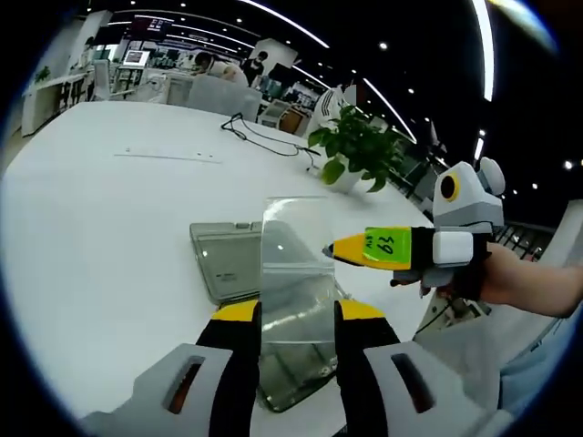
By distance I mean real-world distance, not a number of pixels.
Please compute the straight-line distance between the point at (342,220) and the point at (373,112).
roughly 503.1 cm
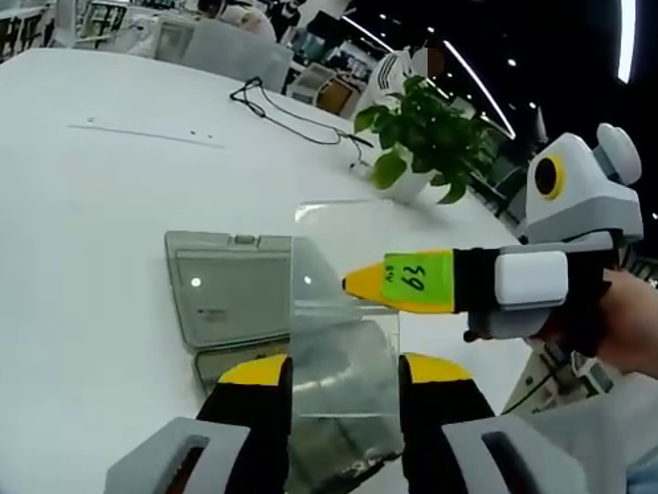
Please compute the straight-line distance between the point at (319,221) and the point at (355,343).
roughly 6.3 cm
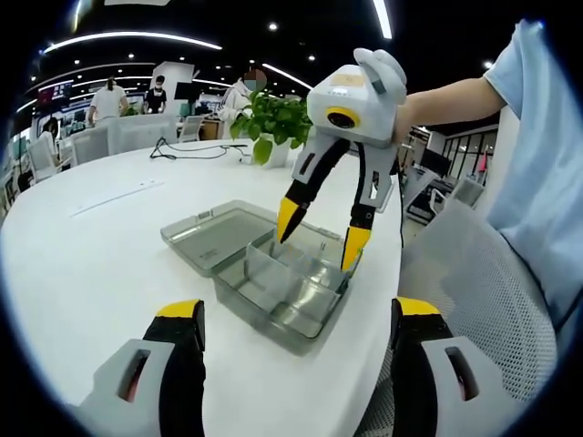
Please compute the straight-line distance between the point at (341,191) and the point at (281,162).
roughly 26.1 cm
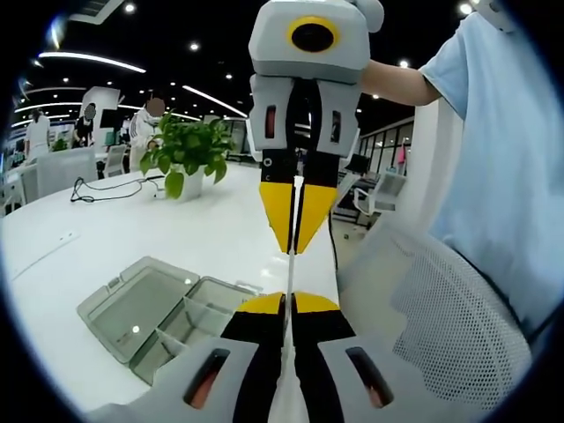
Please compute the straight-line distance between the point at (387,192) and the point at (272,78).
roughly 244.9 cm
